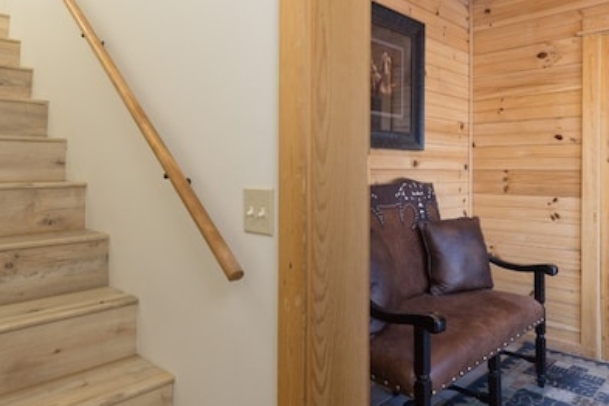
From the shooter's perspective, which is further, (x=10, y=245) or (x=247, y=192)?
(x=10, y=245)

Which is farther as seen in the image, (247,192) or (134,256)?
(134,256)

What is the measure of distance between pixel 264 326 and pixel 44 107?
1950 millimetres

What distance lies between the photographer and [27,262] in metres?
1.83

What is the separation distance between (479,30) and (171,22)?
8.97 ft

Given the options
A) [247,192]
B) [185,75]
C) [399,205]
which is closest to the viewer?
[247,192]

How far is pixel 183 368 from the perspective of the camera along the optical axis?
1591 mm

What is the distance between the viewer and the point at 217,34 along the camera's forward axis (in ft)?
4.43

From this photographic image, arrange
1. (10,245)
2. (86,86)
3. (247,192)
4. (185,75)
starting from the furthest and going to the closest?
(86,86) > (10,245) > (185,75) > (247,192)

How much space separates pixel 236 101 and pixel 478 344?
5.05ft

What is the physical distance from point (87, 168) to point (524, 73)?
292 cm

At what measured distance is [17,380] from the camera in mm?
1584

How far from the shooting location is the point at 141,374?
1674 mm

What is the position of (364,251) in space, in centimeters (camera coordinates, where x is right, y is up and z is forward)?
(17, -13, 124)

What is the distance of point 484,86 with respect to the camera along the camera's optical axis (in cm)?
345

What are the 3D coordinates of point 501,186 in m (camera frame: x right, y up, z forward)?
(1.51, 0.13, 3.41)

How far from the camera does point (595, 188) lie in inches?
115

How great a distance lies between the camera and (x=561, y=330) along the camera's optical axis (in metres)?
3.18

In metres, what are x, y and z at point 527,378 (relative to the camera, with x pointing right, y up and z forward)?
(1.36, -1.06, 2.78)

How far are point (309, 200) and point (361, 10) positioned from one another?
53 centimetres

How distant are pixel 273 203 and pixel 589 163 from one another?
104 inches

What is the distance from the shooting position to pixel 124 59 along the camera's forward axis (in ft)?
5.96

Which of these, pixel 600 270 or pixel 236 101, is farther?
pixel 600 270
